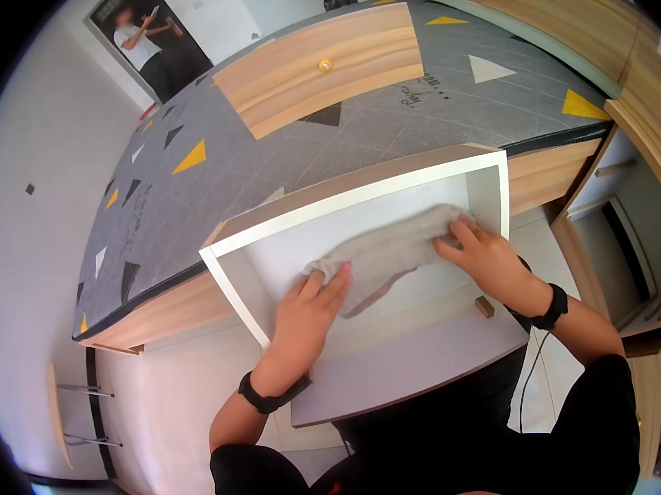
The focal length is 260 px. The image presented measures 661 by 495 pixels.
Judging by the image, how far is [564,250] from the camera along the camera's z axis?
51.4 centimetres

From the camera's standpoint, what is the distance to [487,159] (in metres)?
0.237

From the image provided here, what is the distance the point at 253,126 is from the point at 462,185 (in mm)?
421

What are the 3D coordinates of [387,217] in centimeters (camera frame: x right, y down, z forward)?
(7.8, -4.2, 34.3)

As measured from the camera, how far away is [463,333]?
0.362 metres

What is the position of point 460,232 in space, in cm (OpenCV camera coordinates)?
(16.5, -2.1, 29.4)

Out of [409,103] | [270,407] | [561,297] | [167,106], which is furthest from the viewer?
[167,106]

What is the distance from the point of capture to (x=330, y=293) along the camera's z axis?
0.337m

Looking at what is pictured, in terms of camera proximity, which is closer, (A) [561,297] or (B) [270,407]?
(A) [561,297]

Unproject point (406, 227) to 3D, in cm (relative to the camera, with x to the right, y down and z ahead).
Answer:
(9.9, -2.8, 32.5)

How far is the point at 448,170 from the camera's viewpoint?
9.34 inches

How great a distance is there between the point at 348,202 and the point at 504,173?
0.645 feet

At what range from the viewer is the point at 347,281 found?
36.1 centimetres

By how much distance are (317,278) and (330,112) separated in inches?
13.17

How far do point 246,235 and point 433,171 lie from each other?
0.199m

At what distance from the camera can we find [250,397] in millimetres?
282

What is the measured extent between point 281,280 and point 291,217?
150 mm

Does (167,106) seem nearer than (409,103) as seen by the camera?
No

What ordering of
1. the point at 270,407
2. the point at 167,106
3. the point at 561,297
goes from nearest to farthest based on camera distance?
the point at 561,297, the point at 270,407, the point at 167,106

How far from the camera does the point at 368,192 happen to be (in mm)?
240

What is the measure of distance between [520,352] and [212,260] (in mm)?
551

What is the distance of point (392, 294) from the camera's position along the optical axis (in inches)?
16.87

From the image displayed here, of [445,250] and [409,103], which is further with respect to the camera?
[409,103]
